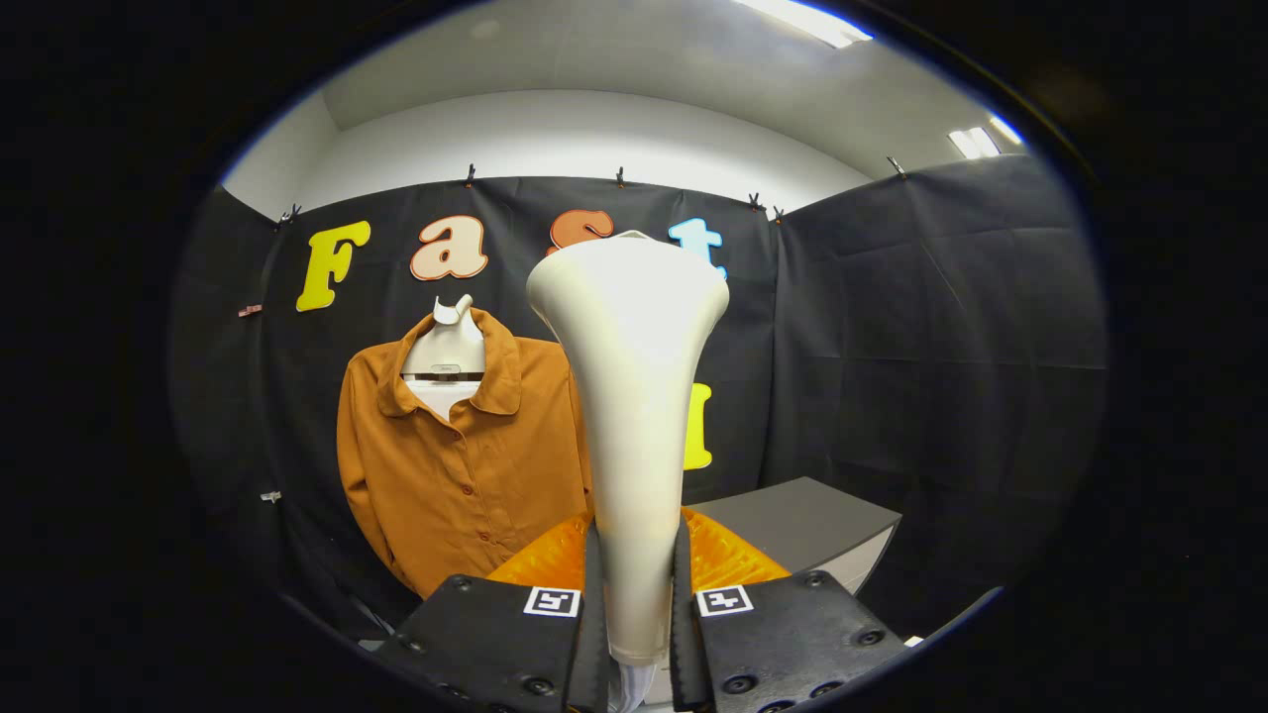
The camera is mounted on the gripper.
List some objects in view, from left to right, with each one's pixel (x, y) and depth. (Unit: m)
brown button-up shirt: [436, 499]; 0.382 m
yellow letter: [453, 245]; 0.748 m
white mannequin torso: [454, 344]; 0.427 m
yellow letter: [696, 456]; 0.993 m

